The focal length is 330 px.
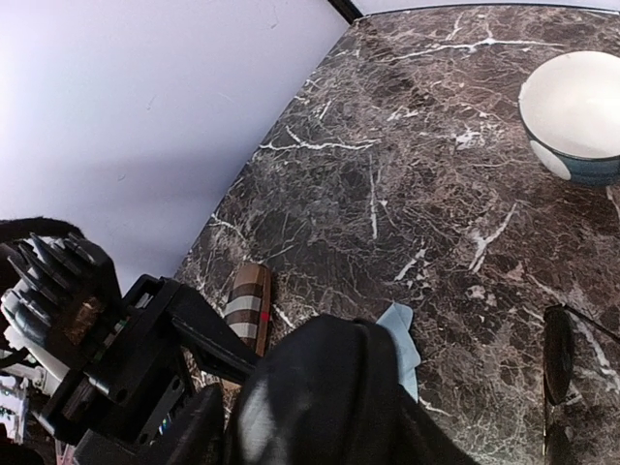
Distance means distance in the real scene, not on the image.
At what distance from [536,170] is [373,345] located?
0.819 ft

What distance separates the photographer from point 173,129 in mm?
574

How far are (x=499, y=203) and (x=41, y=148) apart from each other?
2.255ft

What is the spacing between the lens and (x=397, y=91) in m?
0.406

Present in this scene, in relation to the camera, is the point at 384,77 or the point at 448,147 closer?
the point at 448,147

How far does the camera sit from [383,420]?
0.075m

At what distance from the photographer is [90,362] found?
0.127 m

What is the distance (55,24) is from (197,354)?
0.603 meters

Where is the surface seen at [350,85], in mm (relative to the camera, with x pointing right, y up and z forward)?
(79, 236, 493)

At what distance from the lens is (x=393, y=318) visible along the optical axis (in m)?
0.271

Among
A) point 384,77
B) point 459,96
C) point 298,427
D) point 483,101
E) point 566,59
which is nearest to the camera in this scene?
point 298,427

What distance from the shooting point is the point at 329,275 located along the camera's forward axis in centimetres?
35.6

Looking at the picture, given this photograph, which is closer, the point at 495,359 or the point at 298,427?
the point at 298,427

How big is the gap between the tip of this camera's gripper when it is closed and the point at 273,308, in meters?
0.304

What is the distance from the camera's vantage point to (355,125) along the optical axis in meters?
0.440

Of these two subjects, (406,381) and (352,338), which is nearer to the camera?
(352,338)

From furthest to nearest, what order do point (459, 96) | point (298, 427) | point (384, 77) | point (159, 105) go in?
1. point (159, 105)
2. point (384, 77)
3. point (459, 96)
4. point (298, 427)

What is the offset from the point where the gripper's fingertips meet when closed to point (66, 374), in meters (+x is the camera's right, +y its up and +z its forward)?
(-0.114, -0.016, 0.029)

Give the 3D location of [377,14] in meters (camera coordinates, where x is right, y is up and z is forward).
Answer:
(0.161, 0.463, 0.586)

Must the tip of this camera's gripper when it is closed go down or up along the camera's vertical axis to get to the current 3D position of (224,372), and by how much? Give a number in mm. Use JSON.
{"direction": "down", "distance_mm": 29}

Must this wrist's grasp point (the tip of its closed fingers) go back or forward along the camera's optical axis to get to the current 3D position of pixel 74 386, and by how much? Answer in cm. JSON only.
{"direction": "forward", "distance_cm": 2.8}

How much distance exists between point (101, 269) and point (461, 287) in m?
0.253

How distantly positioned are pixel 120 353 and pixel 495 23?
0.516 meters

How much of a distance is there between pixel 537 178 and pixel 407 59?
0.283 meters

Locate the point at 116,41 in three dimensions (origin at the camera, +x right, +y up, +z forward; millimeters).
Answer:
(-326, 340, 458)

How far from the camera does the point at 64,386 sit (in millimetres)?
118

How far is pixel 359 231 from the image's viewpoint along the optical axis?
0.353 metres
